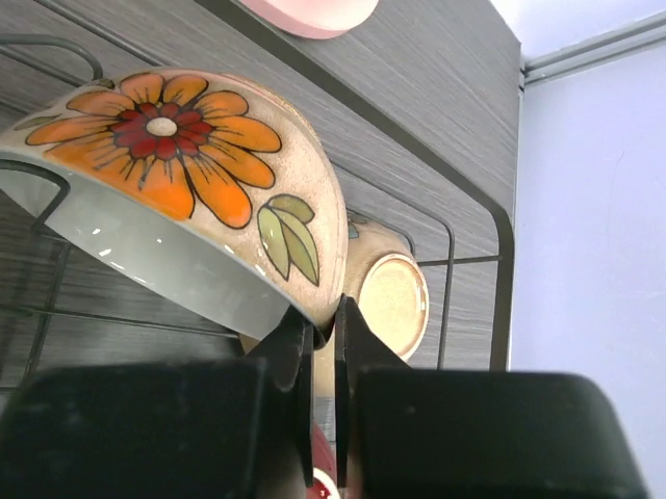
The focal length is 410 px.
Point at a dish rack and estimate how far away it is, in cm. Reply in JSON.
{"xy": [236, 16], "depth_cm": 24.5}
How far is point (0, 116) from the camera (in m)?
0.170
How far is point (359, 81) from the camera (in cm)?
33.1
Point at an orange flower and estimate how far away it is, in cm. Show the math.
Pixel: (170, 145)
Endpoints: (78, 95), (269, 187)
Apparent span = √((269 - 78)² + (187 - 95)²) = 212 px
True span ≈ 5.2 cm
Depth = focal length × true span / apparent span = 410 × 5.2 / 212 = 10.1 cm
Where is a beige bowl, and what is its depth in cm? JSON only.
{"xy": [385, 280], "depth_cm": 21.3}
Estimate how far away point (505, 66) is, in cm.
54.3
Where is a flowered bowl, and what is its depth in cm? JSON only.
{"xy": [204, 194], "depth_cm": 9.4}
